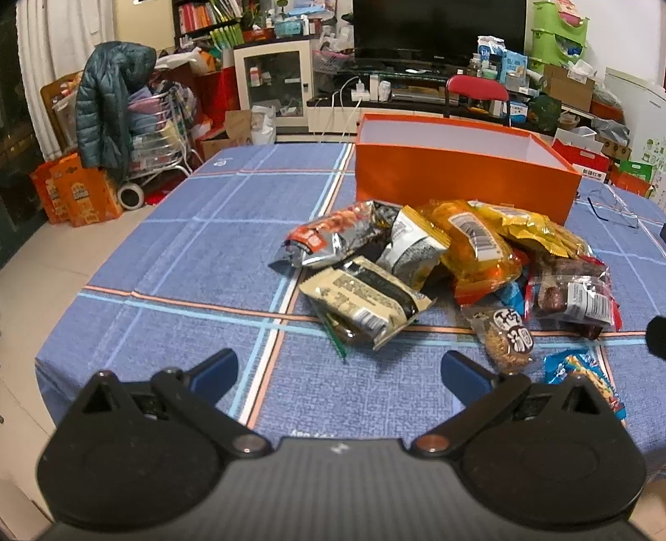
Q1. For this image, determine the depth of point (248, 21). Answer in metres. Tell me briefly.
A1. Along the camera's viewing axis, point (248, 21) is 1.465 m out.

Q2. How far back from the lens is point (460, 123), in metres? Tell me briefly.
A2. The z-distance from the camera to point (460, 123) is 0.422 m.

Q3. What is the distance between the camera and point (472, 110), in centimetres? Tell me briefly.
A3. The camera is separated from point (472, 110) by 136.6 cm.

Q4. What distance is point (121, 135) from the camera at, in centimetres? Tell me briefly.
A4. Seen from the camera, point (121, 135) lies at a depth of 104.8 cm.

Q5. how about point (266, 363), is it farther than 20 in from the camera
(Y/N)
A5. N.

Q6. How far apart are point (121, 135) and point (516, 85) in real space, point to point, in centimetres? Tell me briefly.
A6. In the real scene, point (121, 135) and point (516, 85) are separated by 193.0 cm, point to point.

